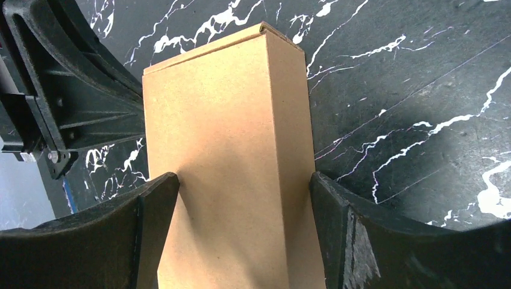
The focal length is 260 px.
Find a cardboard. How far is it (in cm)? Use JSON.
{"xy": [229, 130], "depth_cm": 13.2}
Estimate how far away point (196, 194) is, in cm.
14.6
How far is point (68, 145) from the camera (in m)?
0.183
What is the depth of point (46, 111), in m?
0.158
